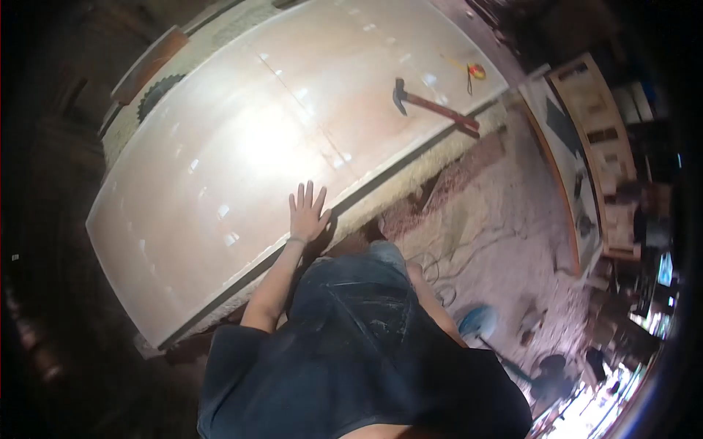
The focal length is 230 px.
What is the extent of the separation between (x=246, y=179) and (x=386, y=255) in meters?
0.487

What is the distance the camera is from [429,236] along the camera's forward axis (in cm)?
146.9

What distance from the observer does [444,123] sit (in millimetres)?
669

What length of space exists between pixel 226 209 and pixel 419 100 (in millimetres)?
725

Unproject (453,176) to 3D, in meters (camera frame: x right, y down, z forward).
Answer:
(0.791, -0.356, 1.459)

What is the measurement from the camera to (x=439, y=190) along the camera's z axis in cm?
146.2

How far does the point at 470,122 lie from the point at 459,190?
0.810 metres

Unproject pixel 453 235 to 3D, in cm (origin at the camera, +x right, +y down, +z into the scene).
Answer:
(79.5, 7.3, 148.8)

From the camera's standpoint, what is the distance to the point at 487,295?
60.01 inches

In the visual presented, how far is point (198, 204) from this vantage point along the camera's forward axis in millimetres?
633

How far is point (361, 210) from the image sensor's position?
2.479 feet

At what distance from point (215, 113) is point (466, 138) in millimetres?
940

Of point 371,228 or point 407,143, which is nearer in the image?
point 407,143

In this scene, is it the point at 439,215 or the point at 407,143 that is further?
the point at 439,215

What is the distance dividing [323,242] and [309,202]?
17.7 cm

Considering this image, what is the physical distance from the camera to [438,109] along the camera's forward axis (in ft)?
2.142

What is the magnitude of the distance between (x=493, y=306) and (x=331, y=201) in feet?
5.741

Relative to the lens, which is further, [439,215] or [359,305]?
[439,215]

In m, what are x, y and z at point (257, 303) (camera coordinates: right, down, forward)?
(-0.157, 0.142, 0.375)

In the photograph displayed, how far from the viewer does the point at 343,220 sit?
0.753 meters

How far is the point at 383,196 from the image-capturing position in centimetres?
75.1

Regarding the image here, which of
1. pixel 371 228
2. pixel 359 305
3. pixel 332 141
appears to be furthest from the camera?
pixel 371 228

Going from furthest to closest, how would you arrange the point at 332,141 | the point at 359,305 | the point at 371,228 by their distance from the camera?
the point at 371,228
the point at 332,141
the point at 359,305
